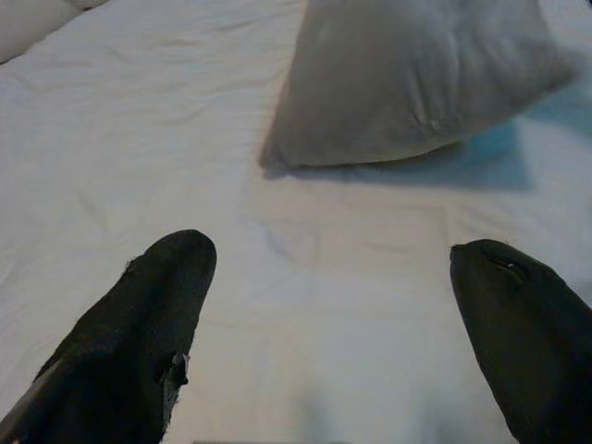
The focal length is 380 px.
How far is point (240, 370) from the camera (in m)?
0.29
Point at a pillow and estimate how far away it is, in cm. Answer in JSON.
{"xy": [395, 79], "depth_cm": 30.0}
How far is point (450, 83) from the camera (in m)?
0.28
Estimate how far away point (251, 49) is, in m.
0.60
